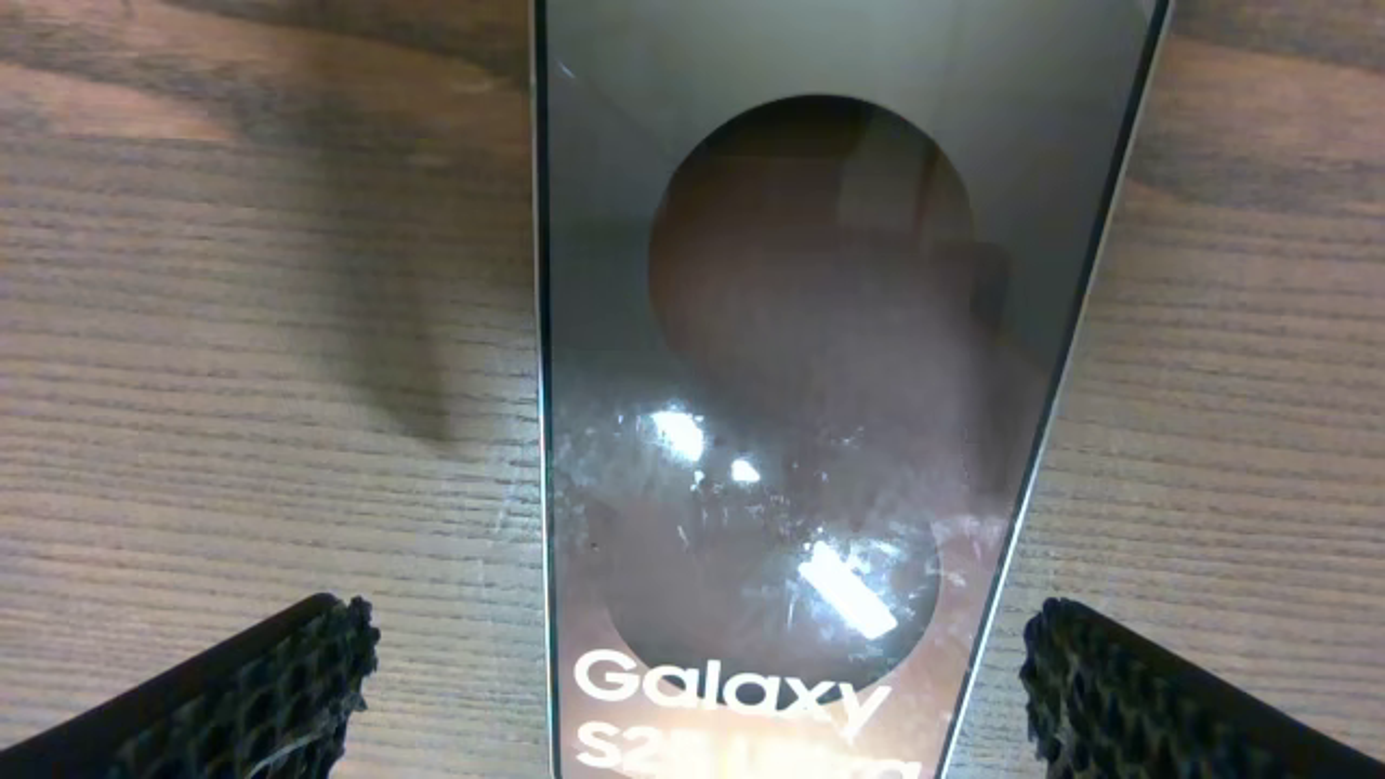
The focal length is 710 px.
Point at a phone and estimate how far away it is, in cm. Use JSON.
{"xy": [829, 165], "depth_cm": 10.1}
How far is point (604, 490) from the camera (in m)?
0.118
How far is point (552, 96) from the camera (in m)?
0.099
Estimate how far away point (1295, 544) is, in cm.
12.4
